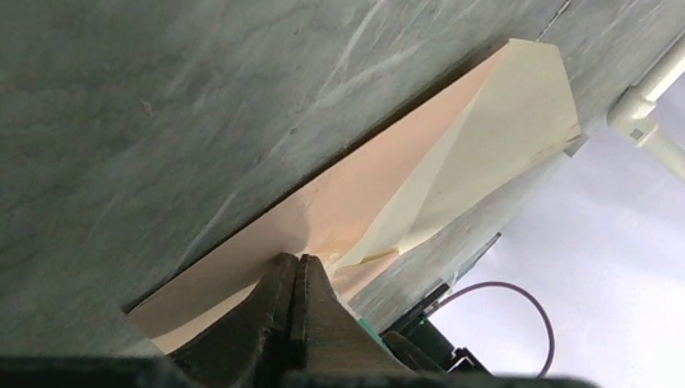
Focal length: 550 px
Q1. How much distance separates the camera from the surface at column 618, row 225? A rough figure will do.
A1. about 802mm

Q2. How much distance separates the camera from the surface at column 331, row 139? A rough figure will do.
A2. about 116mm

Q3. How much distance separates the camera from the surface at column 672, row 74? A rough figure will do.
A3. about 573mm

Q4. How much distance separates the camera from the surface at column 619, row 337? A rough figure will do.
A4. about 837mm

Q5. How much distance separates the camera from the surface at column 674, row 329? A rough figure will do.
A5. about 791mm

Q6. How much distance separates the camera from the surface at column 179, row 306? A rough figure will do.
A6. about 120mm

